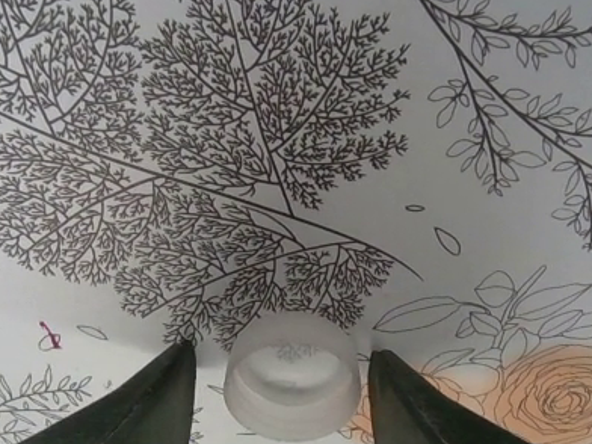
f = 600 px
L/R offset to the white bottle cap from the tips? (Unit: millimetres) right: 3mm
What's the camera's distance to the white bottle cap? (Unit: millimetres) 150mm
